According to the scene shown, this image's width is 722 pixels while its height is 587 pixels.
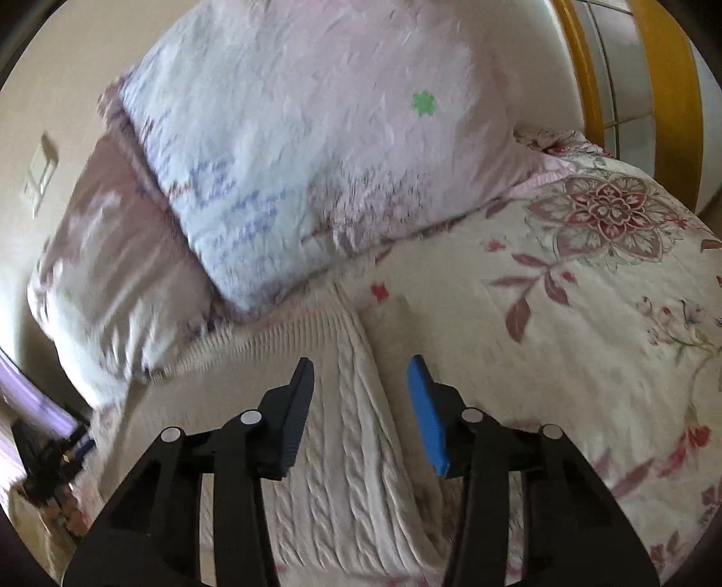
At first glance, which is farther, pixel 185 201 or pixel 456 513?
pixel 185 201

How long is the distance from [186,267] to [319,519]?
0.311 meters

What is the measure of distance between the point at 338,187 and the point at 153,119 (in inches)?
9.13

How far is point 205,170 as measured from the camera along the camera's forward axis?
0.224m

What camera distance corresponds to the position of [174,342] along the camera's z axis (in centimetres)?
30.0

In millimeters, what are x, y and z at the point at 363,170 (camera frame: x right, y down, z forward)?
(3, -108, 228)

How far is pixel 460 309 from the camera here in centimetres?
20.6

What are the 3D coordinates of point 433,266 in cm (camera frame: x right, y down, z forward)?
(6.7, -2.5, 25.0)

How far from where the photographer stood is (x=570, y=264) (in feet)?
0.587

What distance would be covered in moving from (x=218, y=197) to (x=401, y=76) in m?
0.204

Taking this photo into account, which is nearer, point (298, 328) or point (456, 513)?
point (456, 513)

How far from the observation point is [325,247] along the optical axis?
28.0 cm

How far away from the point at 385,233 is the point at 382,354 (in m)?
0.127

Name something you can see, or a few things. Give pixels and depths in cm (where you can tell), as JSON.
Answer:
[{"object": "floral bedspread", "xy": [587, 316], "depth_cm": 14.6}, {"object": "wall switch", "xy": [43, 167]}]

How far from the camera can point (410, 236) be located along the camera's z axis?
295 millimetres

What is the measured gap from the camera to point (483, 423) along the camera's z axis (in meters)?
0.071

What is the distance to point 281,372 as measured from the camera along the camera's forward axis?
0.780 feet

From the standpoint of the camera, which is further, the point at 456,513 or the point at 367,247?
the point at 367,247
